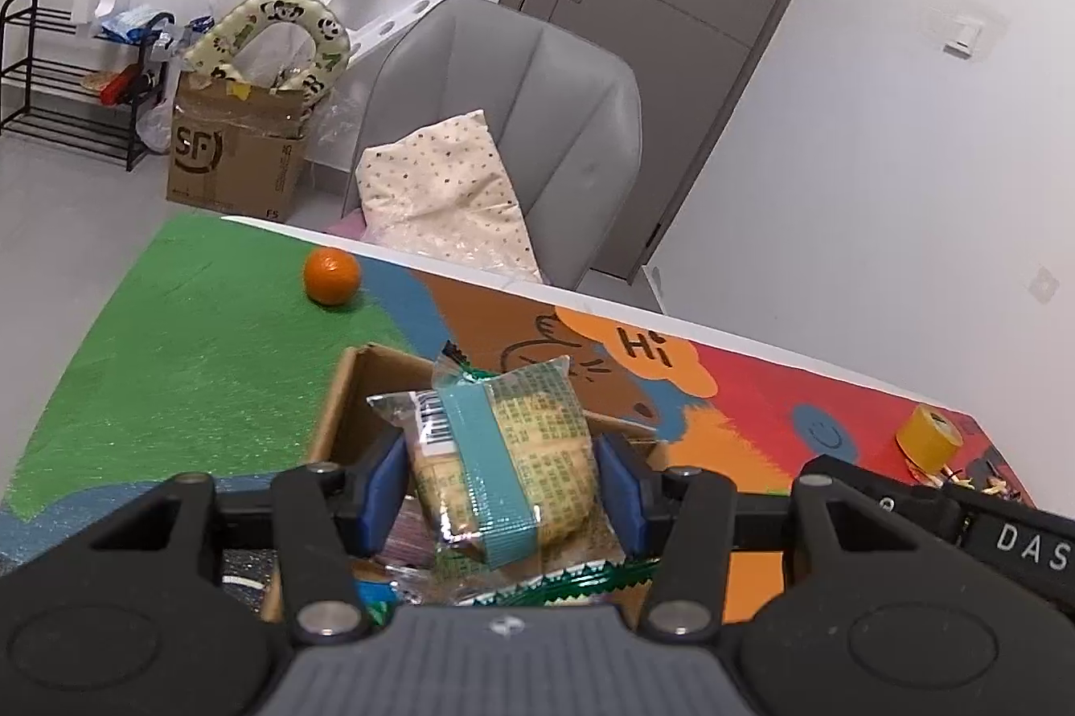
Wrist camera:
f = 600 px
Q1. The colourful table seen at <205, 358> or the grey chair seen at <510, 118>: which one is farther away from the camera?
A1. The grey chair lies farther out.

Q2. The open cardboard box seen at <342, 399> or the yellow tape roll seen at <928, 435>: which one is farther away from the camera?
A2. The yellow tape roll lies farther out.

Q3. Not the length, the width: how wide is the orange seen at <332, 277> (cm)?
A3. Just about 4.3 cm.

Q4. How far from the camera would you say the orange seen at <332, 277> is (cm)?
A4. It's roughly 41.6 cm from the lens.

